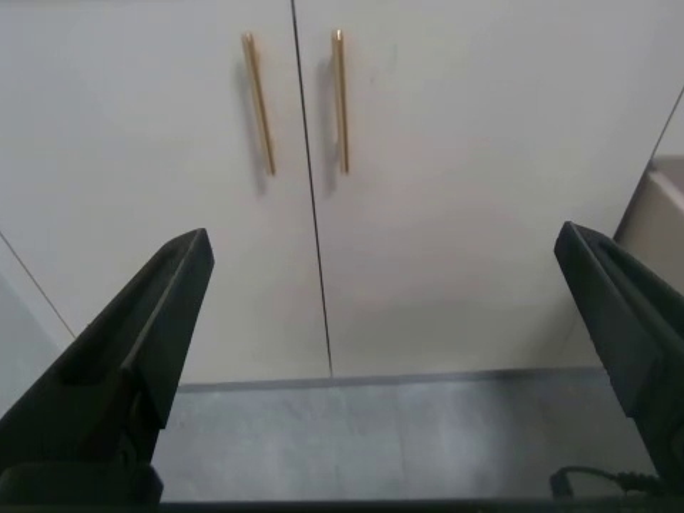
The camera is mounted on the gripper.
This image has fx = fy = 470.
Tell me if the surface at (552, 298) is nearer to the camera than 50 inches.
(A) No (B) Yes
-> B
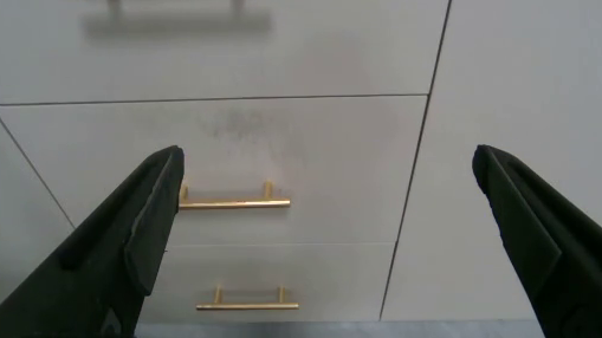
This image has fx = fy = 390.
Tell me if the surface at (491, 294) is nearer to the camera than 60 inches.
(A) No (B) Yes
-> B
